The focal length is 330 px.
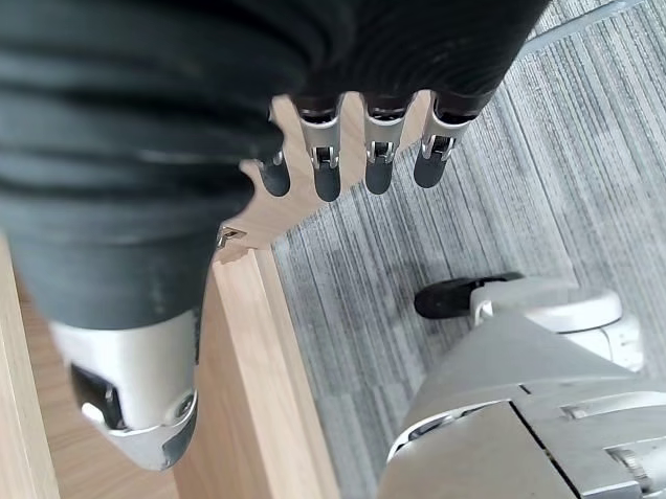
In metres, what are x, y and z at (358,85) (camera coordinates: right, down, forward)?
(0.006, -0.037, 0.077)

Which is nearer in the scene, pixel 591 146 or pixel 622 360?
pixel 622 360

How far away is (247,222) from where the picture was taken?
19.82 inches

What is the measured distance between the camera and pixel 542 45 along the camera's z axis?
0.546 meters

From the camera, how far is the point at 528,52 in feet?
1.811

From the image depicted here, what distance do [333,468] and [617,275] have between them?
1.822 ft

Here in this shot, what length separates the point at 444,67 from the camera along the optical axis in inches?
3.00

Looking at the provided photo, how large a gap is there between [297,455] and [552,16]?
2.685 feet

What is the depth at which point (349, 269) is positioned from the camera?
2.030 feet

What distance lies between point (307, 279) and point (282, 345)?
13.6 centimetres

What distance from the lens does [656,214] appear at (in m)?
0.483

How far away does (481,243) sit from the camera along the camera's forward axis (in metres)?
0.550

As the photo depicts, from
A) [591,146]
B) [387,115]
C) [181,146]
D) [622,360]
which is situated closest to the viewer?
[181,146]

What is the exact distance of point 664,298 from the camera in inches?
18.48

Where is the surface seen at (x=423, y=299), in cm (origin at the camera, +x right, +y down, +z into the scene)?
(15.0, 8.4, 55.7)

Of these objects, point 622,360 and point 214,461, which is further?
point 214,461

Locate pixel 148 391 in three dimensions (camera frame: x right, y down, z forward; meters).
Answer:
(-0.037, 0.029, 0.064)

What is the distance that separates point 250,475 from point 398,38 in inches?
27.28

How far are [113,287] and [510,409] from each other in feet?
0.397

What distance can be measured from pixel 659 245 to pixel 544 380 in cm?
51.4

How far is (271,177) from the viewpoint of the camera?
0.165 m

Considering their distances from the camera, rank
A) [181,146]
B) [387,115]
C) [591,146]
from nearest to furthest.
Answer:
[181,146] → [387,115] → [591,146]

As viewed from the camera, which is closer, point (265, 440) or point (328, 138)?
point (328, 138)
